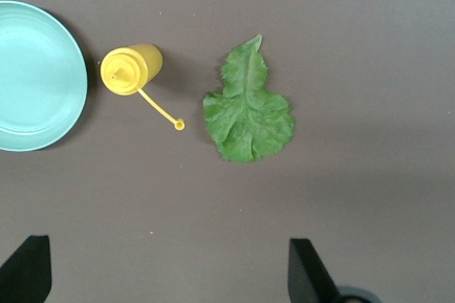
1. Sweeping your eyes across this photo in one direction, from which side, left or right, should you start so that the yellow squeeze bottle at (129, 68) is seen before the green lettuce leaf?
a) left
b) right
a)
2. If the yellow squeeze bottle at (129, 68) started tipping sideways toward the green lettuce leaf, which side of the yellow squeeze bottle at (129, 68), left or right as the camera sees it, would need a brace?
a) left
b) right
b)
